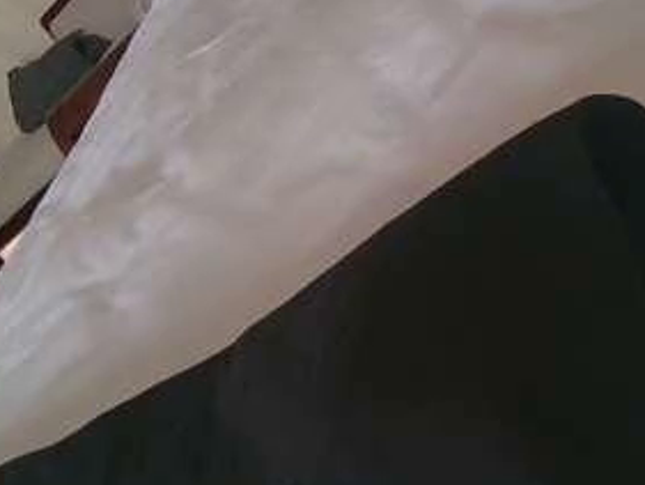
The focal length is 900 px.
Q: The point at column 269, row 194 or the point at column 423, row 152, farther from camera? Tell me briefly.
A: The point at column 269, row 194, I'd say.
Q: Determine the distance from the point at column 524, row 40 to the point at column 269, row 194. Answer in cm. Roughly is fine. Tell me briefly.
A: Estimated: 18 cm.
Q: Give the depth of the point at column 260, row 148 relative to the camera. Answer in cm. Roughly is fine. Tell me briefly.
A: Maybe 56 cm.
Q: Quick one: depth of the point at column 120, row 290 (cm)? Roughly is fine. Tell me briefly.
A: Estimated at 60 cm.
Q: The point at column 214, row 90 closer than the point at column 524, row 40? (yes/no)
A: No.
Q: From this vantage point, how far off is the point at column 272, row 139 (cm)? Roughly is fine. Tell me briefly.
A: Roughly 55 cm.
